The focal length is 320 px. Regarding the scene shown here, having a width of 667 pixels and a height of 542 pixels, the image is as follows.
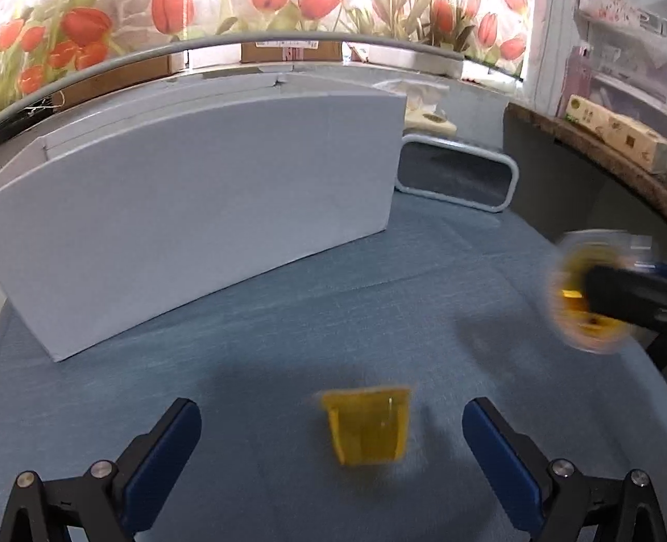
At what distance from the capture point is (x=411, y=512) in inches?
4.16

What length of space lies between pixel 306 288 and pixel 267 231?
46mm

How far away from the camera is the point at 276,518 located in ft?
0.335

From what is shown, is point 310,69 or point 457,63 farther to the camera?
point 457,63

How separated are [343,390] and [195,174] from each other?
13.7cm

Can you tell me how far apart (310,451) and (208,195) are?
14.2cm

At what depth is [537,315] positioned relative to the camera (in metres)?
0.205

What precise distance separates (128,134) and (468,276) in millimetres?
242

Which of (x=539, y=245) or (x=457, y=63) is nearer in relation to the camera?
(x=539, y=245)

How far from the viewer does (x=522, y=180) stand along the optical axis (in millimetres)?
718

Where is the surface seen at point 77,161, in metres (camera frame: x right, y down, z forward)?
(-0.118, -0.056, 0.107)

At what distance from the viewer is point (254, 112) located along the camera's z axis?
152 mm

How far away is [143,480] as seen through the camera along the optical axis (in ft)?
0.193

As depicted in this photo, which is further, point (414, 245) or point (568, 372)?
point (414, 245)

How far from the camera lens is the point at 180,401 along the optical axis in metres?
0.094

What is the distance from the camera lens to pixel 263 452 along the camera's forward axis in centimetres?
12.6

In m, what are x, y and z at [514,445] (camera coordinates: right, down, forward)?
(0.053, 0.048, 0.070)

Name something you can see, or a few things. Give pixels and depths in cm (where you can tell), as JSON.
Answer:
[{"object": "shelf", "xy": [624, 166]}, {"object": "held cup", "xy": [576, 308], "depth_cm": 9.8}]
